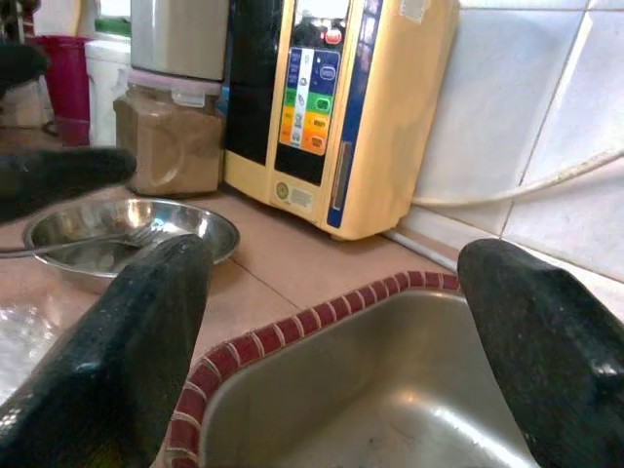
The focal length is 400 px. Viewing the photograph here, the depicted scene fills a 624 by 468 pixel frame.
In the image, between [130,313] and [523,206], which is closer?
[130,313]

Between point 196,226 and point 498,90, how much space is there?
0.362m

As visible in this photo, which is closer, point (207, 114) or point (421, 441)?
point (421, 441)

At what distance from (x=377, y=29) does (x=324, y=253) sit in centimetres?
21.9

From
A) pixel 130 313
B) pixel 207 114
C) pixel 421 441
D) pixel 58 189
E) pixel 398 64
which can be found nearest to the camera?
pixel 130 313

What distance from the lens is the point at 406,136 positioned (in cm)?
41.0

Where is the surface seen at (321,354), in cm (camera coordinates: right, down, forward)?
(0.7, 10.2, 31.8)

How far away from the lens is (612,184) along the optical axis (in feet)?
1.238

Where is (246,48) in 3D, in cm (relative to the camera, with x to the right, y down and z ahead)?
(-7.9, -21.5, 46.1)

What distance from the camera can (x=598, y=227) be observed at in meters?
0.389

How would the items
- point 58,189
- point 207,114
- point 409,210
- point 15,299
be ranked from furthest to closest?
point 409,210 > point 207,114 > point 15,299 > point 58,189

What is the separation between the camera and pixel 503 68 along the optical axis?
1.415 ft

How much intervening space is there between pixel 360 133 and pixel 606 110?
0.787 feet

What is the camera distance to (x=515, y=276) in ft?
0.259

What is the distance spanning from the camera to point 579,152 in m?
0.392

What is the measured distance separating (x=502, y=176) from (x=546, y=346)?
0.424m

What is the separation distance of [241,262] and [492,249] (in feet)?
0.973

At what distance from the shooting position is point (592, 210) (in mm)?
391

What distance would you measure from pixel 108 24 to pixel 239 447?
534 mm

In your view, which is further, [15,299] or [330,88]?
[330,88]

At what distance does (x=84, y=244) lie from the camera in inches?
13.29

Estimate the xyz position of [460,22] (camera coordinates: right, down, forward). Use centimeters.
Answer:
(17.3, -24.2, 45.5)

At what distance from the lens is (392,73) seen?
354 millimetres
